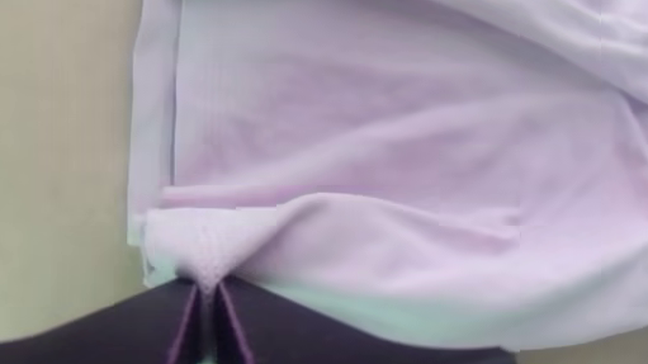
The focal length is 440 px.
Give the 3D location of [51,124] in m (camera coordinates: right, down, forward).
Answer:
(-0.109, -0.023, 0.151)

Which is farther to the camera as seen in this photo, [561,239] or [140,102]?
[561,239]

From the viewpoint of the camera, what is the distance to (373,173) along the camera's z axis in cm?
19.8

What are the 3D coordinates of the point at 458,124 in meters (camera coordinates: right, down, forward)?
(0.069, -0.028, 0.215)

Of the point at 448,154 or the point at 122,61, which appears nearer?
the point at 122,61

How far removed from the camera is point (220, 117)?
17.6cm

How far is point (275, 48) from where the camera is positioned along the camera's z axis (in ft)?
0.611

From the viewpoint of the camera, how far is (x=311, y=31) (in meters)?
0.193

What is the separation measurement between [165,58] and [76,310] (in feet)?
0.371

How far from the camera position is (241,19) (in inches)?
7.14

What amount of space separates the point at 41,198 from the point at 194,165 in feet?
0.216

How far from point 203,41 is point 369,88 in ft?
0.258

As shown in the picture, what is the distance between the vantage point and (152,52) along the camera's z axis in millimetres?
167

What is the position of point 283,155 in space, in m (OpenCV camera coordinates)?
(-0.017, -0.011, 0.186)

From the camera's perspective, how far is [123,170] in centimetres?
16.2

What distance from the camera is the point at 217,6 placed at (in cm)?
17.8

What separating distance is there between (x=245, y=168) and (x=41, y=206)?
0.087 m

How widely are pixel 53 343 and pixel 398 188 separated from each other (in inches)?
6.77

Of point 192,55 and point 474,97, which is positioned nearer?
point 192,55

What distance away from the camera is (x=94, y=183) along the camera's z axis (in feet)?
0.517

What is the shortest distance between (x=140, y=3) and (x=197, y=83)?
4.5cm
